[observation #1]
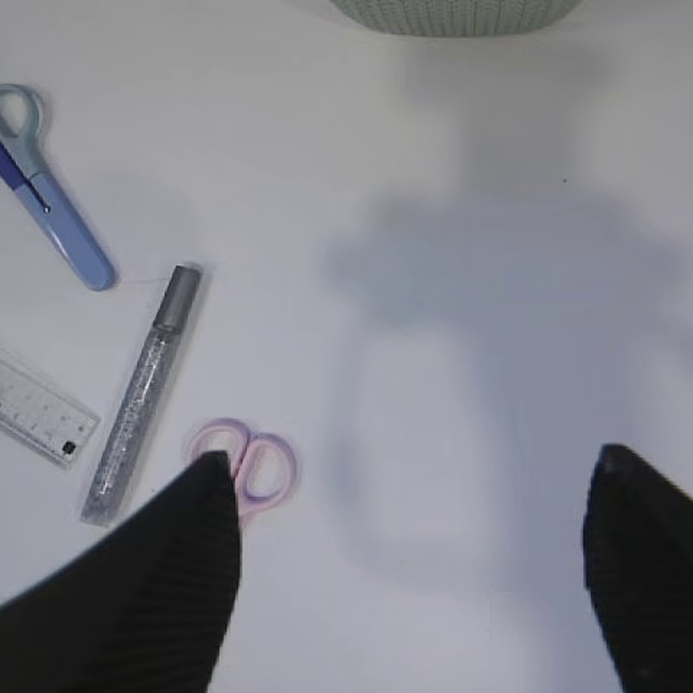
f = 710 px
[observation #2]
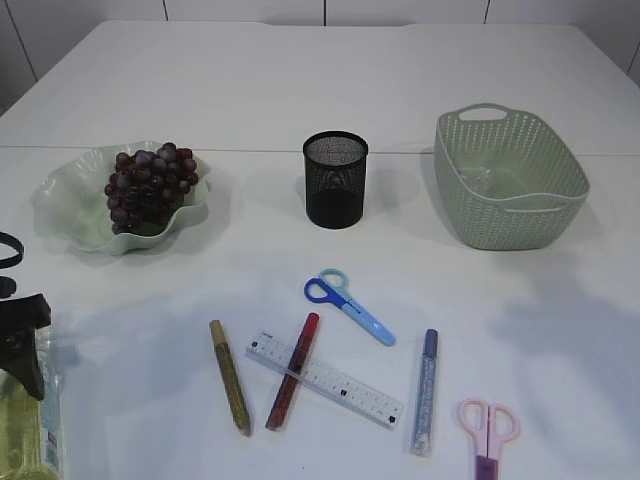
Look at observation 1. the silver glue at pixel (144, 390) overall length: 13.2 centimetres.
